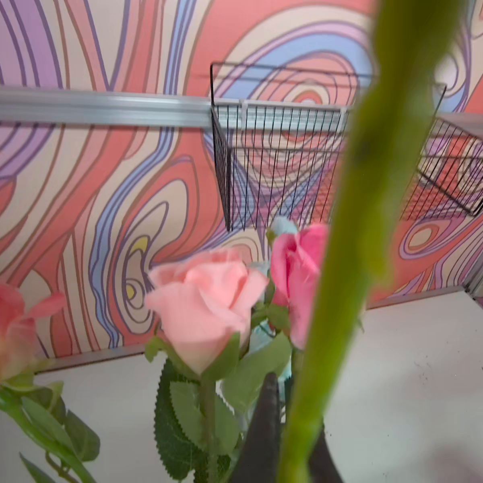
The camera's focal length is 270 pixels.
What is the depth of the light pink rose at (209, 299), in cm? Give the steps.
Actual span ≈ 4.8 cm
Edges: (162, 330), (255, 270)
Span in the image = √((255 - 162)² + (330 - 270)²) = 111 px
Depth = focal length · actual span / span in the image = 270 · 4.8 / 111 = 11.7 cm
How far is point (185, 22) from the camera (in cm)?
33.5
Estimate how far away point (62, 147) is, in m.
0.368
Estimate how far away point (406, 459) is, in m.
0.466
